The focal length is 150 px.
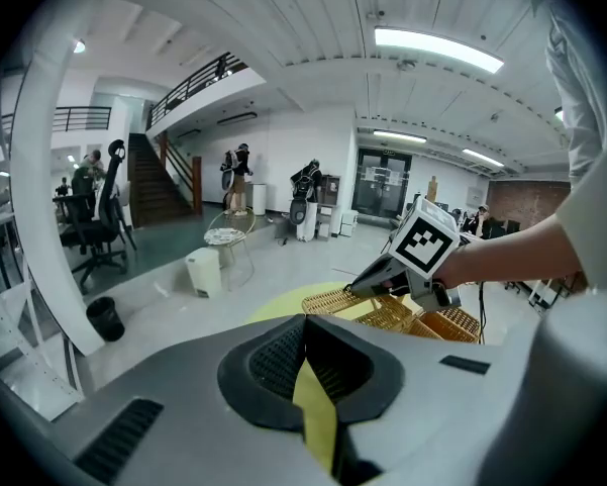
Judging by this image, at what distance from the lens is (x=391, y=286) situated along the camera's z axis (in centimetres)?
21.3

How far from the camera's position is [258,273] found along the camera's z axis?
1774mm

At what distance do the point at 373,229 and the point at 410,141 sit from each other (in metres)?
2.86

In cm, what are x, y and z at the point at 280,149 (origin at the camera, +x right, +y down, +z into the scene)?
(-53.1, -214.7, 311.0)

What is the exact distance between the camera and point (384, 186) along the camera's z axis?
14.450 feet

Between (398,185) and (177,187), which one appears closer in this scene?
(177,187)

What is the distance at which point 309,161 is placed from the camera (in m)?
3.00

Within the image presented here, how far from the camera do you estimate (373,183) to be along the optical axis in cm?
448.2

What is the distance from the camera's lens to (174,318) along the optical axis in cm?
94.5

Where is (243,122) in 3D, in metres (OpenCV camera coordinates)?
(-1.547, -3.113, 3.158)

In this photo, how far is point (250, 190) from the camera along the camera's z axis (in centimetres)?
364.6

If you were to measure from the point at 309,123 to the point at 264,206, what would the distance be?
2.09 m

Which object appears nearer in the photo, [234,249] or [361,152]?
[234,249]

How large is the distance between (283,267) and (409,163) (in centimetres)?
497.5

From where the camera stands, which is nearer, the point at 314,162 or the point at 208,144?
the point at 314,162

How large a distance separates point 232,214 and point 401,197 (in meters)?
4.97

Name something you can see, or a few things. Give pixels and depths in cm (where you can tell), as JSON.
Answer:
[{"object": "lid", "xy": [333, 302], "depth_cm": 26.0}, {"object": "box", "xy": [449, 326]}]

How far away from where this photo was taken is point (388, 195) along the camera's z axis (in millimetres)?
4451
